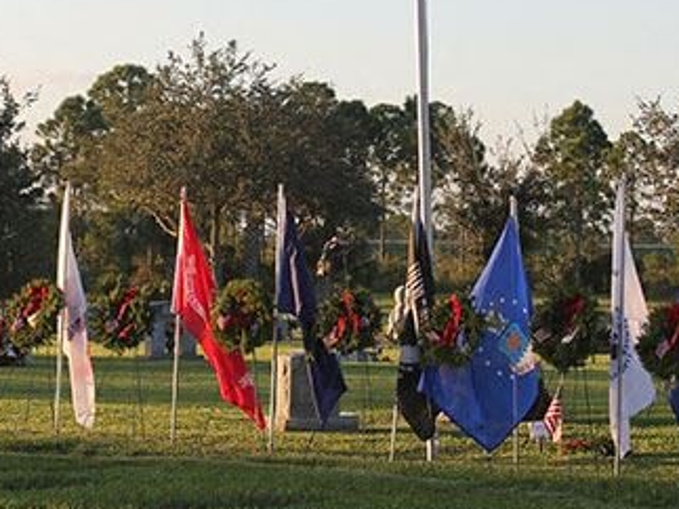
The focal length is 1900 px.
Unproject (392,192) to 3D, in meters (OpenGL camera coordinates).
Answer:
(2.09, 2.48, -76.09)

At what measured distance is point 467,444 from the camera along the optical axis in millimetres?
19074

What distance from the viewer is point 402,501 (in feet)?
45.4

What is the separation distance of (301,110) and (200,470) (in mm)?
48901

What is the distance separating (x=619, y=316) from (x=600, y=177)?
205 ft

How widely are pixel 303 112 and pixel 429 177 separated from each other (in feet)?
151

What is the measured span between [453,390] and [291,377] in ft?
11.3

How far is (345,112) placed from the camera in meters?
79.8

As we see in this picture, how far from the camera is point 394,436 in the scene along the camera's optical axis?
57.9 ft

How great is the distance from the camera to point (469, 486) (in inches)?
599

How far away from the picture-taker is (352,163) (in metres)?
67.0

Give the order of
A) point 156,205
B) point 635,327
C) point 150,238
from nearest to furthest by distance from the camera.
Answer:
1. point 635,327
2. point 156,205
3. point 150,238

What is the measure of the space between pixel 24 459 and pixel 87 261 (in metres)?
54.7

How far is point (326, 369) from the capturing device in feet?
63.1

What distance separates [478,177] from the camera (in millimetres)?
53954

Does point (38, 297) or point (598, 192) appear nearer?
point (38, 297)

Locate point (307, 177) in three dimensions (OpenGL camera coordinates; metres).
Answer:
(-1.04, 2.52, -62.46)

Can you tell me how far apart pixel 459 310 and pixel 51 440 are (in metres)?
4.22

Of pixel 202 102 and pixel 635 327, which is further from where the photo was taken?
pixel 202 102

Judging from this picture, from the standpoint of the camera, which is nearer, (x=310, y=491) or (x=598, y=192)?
(x=310, y=491)

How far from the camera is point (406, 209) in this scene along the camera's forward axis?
241ft

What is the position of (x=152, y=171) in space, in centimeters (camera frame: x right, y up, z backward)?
(-608, 270, -6162)

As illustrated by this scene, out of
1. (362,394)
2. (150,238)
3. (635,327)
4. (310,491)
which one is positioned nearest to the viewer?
(310,491)
